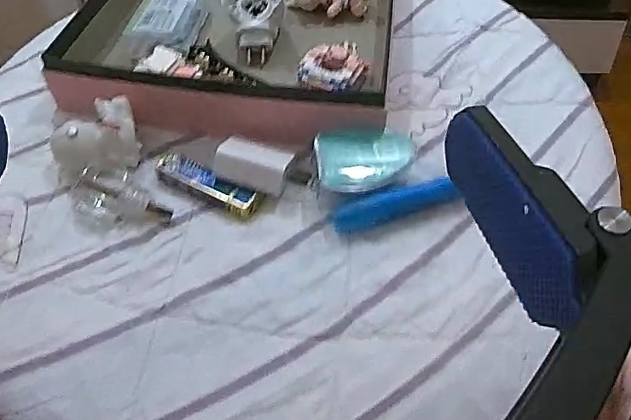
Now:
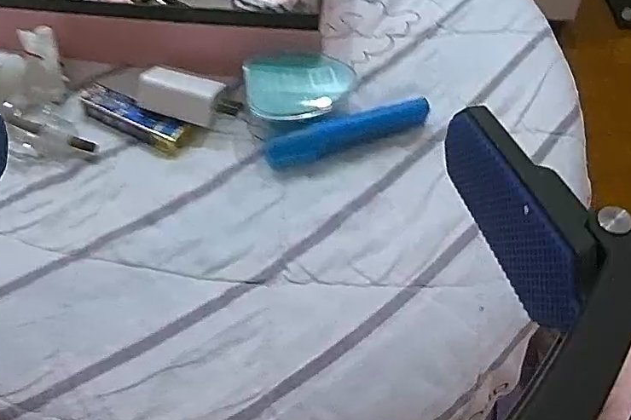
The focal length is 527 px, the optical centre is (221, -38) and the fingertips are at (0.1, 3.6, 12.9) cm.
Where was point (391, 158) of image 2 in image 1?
[445, 224]
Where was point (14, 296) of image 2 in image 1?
[93, 350]
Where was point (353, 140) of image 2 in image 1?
[412, 209]
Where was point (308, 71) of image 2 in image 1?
[372, 144]
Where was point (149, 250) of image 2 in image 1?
[224, 309]
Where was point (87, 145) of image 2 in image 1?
[163, 210]
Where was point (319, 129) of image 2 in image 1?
[382, 199]
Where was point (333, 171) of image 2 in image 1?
[393, 236]
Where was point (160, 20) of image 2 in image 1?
[231, 93]
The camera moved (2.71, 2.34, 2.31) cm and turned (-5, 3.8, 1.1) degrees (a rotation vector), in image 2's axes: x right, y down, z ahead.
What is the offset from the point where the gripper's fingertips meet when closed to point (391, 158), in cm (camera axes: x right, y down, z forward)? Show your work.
Same point in image 1: (445, 224)
Lens distortion: too large to triangulate
Estimated depth ~ 28.8 cm
Right of the camera ~ 10.1 cm
Down from the camera ~ 11.7 cm
Offset = (right, down, depth) - fingertips = (10.1, 11.7, 28.8) - (0.1, 3.6, 12.9) = (10.0, 8.1, 15.9) cm
Would the fingertips close on that exact spot? no
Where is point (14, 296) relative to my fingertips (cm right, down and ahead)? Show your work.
Same point in image 1: (93, 350)
Lens distortion: too large to triangulate
Estimated depth ~ 23.3 cm
Right of the camera ~ -11.5 cm
Down from the camera ~ 18.5 cm
Offset = (right, down, depth) - fingertips = (-11.5, 18.5, 23.3) - (0.1, 3.6, 12.9) = (-11.6, 14.9, 10.4) cm
Would the fingertips close on that exact spot? no
